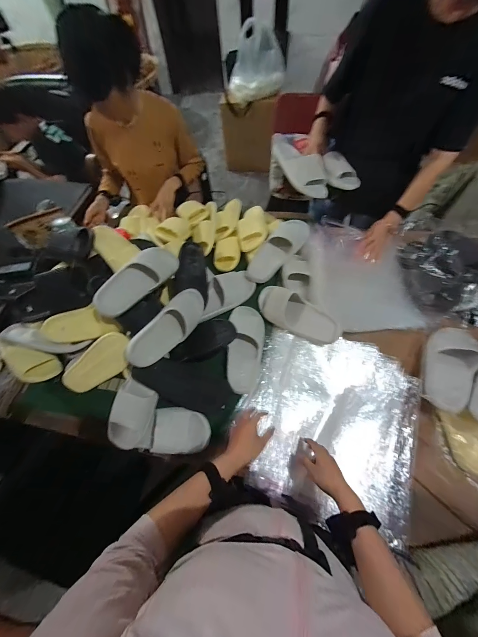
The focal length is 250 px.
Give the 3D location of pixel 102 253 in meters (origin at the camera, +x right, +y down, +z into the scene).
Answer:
(-0.390, -0.186, 0.704)

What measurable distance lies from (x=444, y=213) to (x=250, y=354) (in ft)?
3.90

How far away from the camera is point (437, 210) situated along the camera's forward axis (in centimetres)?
117.6

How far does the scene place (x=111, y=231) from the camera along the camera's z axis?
704 mm

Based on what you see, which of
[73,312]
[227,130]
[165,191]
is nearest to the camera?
[73,312]

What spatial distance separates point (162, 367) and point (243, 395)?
0.776 ft

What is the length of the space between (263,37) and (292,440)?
220.9cm

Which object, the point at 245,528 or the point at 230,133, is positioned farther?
the point at 230,133

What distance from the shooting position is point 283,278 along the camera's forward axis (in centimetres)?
82.5

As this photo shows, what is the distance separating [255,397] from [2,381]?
776 mm

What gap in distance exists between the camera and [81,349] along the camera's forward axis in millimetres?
732

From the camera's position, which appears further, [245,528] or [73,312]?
[73,312]

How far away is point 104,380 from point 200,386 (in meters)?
0.28

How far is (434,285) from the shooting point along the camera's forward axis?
701mm

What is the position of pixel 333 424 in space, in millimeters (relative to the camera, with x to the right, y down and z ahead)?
(240, 270, 625)

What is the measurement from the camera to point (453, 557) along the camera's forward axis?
0.49 meters

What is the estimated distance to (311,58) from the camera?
5.446ft

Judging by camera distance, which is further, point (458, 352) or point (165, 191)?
point (165, 191)

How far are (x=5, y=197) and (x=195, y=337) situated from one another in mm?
1084

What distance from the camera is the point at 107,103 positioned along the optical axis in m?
0.77

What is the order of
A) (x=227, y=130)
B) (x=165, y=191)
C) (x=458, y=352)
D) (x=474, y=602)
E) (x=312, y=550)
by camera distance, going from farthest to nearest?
(x=227, y=130) > (x=165, y=191) > (x=458, y=352) > (x=474, y=602) > (x=312, y=550)

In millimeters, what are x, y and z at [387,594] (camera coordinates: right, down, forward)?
(205, 382, 341)

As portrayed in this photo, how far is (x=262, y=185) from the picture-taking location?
6.889 ft
